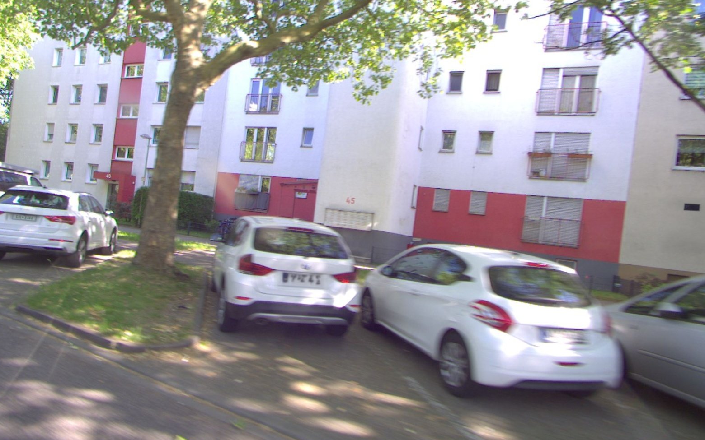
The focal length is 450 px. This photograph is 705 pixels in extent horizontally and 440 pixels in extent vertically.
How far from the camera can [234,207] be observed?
26.1 m

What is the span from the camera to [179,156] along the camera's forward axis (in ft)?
25.9

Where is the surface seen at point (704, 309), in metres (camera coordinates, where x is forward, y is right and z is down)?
(4.86, 3.65, 0.91)

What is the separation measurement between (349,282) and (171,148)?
169 inches

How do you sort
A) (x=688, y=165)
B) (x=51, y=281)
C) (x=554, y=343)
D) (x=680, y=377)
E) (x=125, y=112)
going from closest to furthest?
(x=554, y=343) → (x=680, y=377) → (x=51, y=281) → (x=688, y=165) → (x=125, y=112)

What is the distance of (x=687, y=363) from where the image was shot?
4659 millimetres

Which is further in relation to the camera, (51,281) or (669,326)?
(51,281)

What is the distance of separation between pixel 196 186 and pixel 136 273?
20591 millimetres

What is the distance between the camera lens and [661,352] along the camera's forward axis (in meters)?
4.94

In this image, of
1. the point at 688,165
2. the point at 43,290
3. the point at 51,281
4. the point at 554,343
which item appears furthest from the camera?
the point at 688,165

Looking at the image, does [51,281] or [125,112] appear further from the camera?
[125,112]

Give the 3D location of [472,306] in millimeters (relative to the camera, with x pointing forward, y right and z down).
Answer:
(4493, 1188, 832)

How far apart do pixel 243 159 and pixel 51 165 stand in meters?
17.1

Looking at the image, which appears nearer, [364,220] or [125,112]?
[364,220]

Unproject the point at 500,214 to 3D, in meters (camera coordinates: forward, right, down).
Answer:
(20.93, 6.72, -0.23)

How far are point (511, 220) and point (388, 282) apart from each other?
15.8m

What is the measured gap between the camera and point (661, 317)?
16.5 feet

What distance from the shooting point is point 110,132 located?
30161mm

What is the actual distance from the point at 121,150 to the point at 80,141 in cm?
345

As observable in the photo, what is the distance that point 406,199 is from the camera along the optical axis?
20.4 metres

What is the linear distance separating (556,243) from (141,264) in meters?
17.7

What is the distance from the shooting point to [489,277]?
4.66m

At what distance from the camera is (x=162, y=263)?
7779 mm
